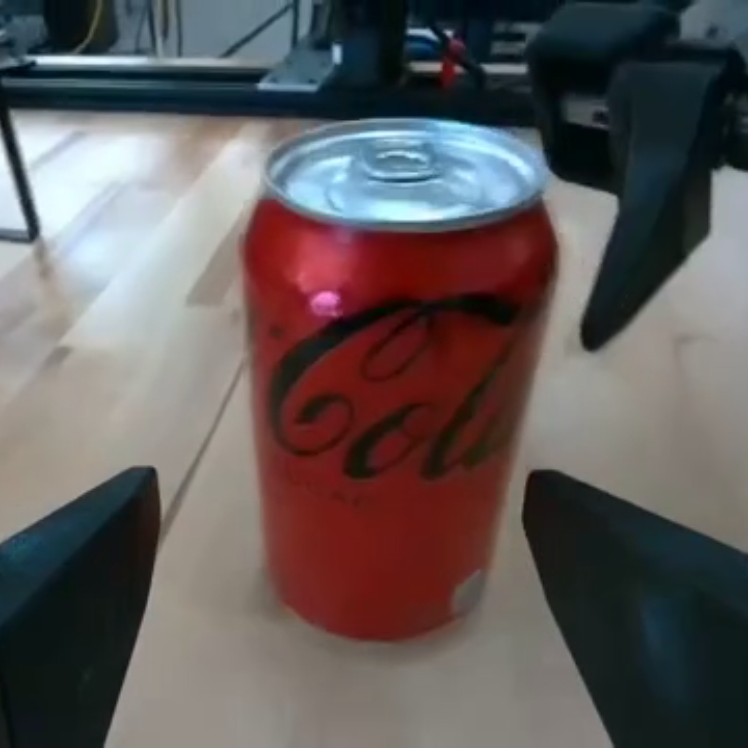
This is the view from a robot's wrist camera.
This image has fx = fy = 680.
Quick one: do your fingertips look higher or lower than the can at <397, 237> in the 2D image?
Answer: The fingertips are lower in the 2D image.
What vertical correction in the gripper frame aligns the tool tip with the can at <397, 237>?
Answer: It's 39 millimeters up.
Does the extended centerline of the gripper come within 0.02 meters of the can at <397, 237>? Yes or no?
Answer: No
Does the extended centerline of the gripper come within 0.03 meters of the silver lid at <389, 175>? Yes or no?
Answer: No
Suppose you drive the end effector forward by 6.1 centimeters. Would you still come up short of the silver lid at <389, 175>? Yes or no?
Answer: No
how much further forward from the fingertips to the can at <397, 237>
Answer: About 22 millimeters along the axis.
